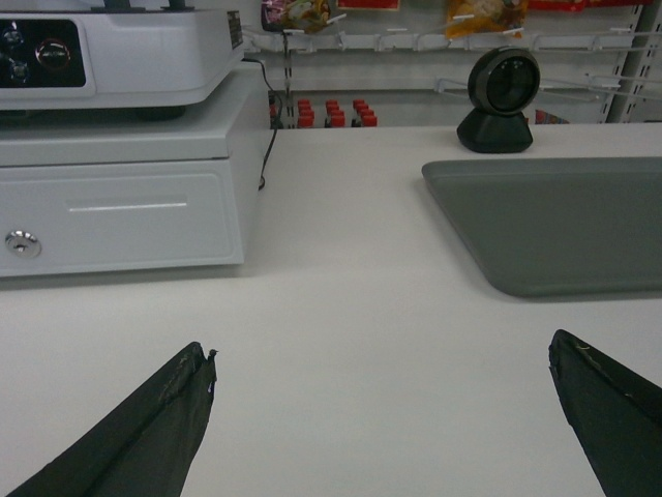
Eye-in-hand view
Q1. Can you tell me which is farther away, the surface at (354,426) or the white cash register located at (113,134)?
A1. white cash register located at (113,134)

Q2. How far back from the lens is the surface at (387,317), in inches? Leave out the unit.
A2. 11.4

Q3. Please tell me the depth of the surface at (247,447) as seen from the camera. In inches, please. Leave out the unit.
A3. 8.0

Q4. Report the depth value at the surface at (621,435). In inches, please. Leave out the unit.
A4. 3.1

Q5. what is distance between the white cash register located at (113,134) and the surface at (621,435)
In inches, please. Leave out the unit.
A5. 11.9

